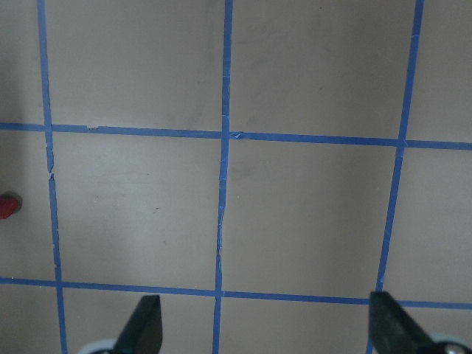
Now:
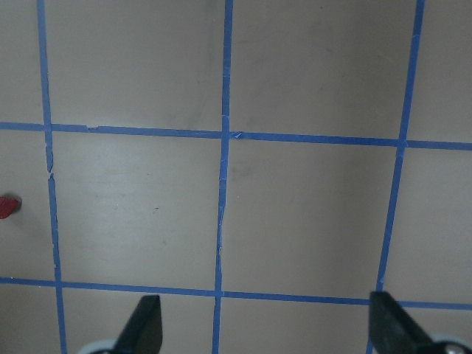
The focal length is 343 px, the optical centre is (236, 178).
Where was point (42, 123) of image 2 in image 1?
[42, 124]
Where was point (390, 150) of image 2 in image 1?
[390, 149]
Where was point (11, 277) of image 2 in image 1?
[12, 277]
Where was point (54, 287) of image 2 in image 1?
[54, 288]
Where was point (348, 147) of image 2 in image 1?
[348, 146]
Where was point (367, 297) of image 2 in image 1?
[367, 297]
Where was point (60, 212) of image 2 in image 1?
[61, 212]
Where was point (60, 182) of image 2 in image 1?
[61, 182]
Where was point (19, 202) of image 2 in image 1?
[20, 202]
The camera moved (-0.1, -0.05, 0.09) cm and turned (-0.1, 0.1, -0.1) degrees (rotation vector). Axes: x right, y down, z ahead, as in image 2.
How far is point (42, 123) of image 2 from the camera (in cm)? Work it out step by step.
Same point in image 1: (42, 124)
Lens distortion: small
Without the rotation = (42, 124) rotated by (0.1, -0.1, 0.1) degrees = (41, 123)
Parallax in x = 41 − 42 = -1 px, too small to triangulate
Depth ≈ 46.9 cm
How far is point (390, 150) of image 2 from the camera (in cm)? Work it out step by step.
Same point in image 1: (390, 149)
Lens distortion: small
Without the rotation = (390, 149) rotated by (0.1, -0.1, 0.1) degrees = (389, 149)
Parallax in x = 389 − 390 = -1 px, too small to triangulate
Depth ≈ 46.2 cm
